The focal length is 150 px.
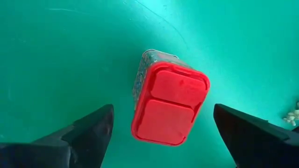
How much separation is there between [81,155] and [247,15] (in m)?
0.226

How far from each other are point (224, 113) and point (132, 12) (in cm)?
14.3

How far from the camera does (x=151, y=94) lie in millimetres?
110

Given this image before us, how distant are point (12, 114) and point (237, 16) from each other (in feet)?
1.047

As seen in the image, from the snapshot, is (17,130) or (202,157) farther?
(202,157)

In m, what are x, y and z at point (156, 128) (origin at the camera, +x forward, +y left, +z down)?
(0.120, -0.004, 0.034)

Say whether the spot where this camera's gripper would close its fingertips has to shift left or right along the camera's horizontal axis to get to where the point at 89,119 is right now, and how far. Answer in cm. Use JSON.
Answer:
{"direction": "left", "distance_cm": 4.4}

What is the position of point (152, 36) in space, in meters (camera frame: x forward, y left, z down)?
(0.182, -0.001, -0.059)

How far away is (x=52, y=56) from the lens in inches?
7.02

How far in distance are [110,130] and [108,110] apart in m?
0.016

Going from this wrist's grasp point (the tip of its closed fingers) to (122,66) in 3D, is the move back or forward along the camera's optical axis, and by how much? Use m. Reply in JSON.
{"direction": "forward", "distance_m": 0.082}

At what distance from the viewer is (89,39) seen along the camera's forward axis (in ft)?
0.577

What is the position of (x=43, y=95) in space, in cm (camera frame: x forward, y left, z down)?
(19.4, 14.2, 1.3)

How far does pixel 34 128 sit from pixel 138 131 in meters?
0.182

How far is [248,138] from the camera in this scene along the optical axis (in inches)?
3.03

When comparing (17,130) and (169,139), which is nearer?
(169,139)

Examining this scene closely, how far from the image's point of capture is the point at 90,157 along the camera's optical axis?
0.079m

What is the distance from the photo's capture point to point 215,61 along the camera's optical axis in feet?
0.661

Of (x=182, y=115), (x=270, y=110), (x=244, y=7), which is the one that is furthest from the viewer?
(x=270, y=110)

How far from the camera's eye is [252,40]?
19.7 centimetres

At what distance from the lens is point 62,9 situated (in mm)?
162

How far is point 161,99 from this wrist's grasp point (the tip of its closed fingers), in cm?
0.9

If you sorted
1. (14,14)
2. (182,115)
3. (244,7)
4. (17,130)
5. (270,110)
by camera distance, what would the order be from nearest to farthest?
(182,115)
(14,14)
(244,7)
(17,130)
(270,110)

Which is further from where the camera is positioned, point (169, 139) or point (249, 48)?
point (249, 48)

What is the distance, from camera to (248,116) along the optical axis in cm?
8.3

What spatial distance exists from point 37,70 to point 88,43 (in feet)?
0.235

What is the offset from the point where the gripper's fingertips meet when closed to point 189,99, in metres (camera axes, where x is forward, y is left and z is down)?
(0.006, -0.018, -0.008)
